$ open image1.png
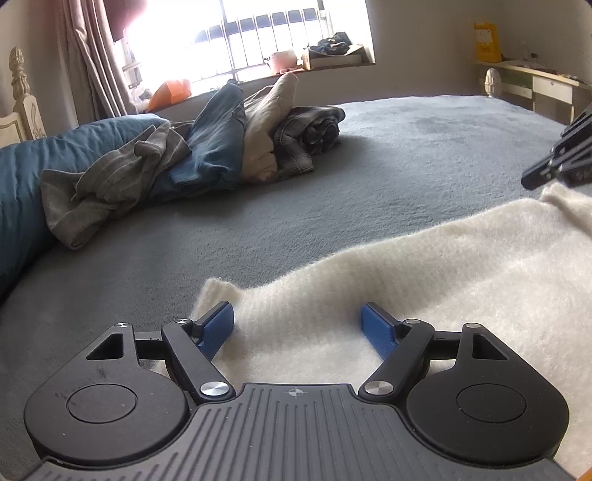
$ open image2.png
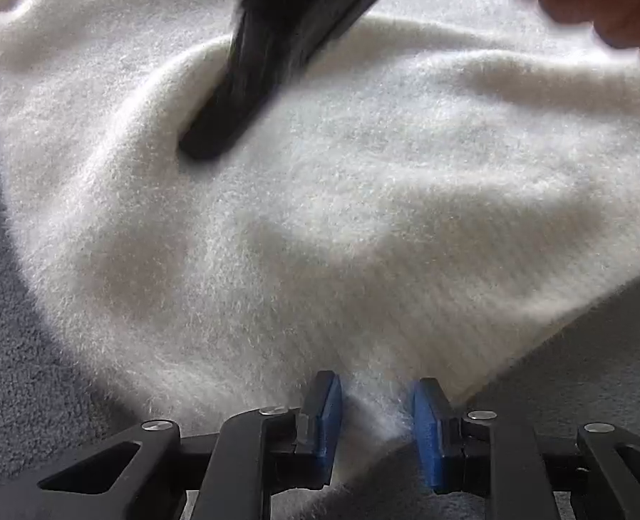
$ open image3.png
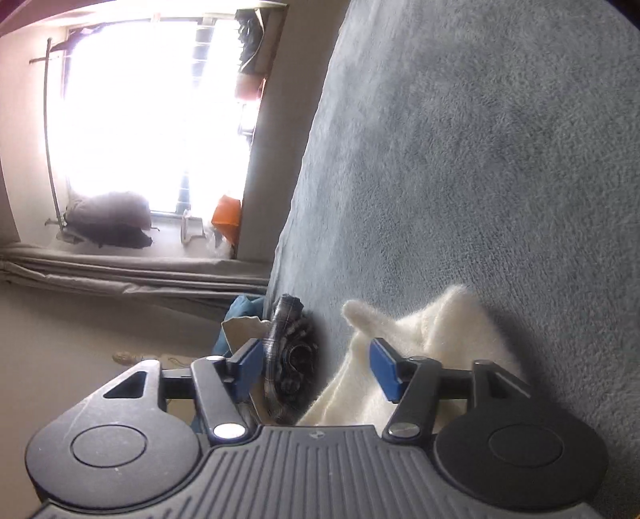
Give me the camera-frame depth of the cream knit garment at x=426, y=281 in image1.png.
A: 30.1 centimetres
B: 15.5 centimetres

B

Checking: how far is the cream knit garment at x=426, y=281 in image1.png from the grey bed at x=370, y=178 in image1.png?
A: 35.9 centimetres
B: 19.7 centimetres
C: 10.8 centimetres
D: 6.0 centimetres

B

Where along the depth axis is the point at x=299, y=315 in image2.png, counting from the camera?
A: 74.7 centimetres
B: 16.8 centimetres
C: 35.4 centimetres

B

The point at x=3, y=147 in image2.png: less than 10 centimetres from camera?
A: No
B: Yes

A

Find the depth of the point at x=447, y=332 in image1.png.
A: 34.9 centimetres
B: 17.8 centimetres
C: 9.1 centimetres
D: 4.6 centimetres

C

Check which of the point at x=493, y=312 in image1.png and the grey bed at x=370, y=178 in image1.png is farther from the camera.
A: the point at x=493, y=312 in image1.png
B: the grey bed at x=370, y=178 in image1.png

B

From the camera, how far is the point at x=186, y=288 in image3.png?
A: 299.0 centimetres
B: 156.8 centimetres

B

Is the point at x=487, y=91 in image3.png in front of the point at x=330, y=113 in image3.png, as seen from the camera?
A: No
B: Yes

B

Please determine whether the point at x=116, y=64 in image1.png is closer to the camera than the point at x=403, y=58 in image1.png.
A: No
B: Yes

B

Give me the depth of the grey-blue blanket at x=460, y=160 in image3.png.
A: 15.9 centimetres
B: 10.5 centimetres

A

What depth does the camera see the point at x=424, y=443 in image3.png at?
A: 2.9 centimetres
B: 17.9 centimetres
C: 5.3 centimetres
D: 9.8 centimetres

C

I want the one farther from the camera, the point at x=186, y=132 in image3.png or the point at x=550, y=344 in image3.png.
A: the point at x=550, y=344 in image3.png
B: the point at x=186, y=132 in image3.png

B

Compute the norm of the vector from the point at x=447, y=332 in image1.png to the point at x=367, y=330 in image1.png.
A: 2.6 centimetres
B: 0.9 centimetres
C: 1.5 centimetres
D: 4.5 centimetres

D

